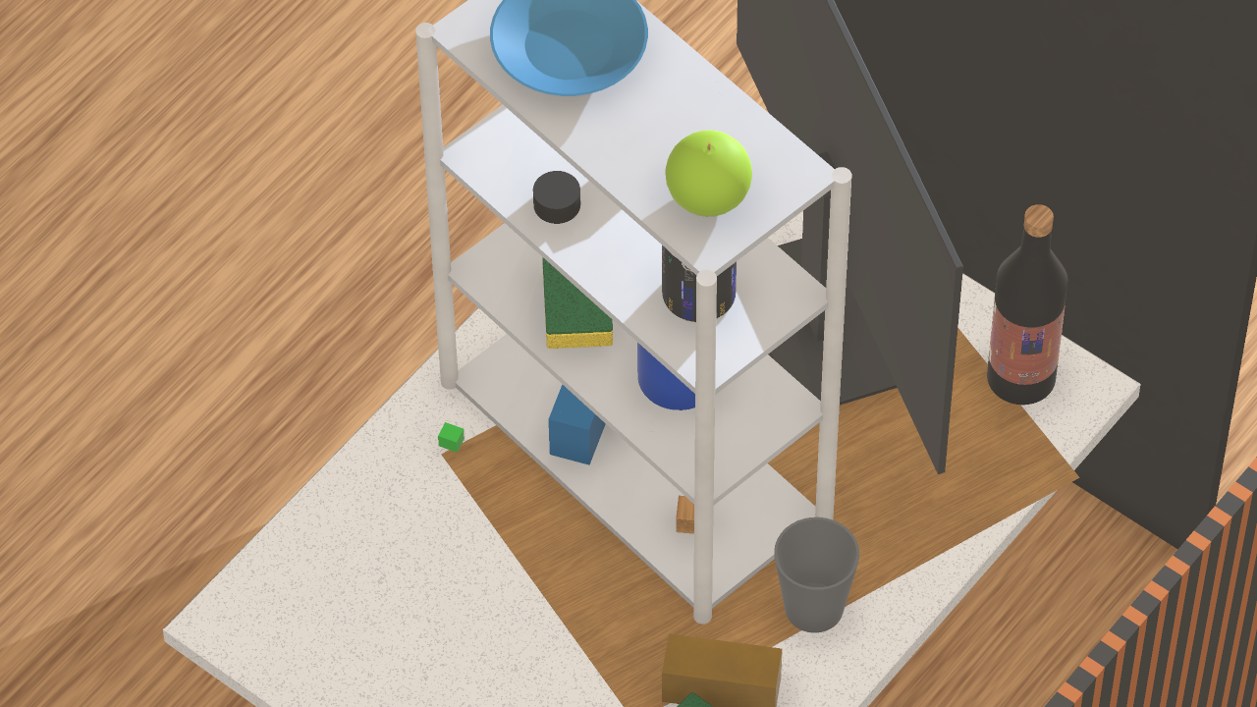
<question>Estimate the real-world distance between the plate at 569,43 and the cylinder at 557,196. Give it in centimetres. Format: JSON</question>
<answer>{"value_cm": 19}</answer>
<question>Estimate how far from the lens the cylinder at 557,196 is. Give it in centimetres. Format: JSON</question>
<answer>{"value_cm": 480}</answer>
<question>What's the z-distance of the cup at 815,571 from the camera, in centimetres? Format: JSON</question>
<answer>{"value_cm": 504}</answer>
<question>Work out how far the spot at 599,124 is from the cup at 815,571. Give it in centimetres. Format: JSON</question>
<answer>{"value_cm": 66}</answer>
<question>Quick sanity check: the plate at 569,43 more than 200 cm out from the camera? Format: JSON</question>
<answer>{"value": true}</answer>
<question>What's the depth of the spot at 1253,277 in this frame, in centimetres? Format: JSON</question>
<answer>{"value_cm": 531}</answer>
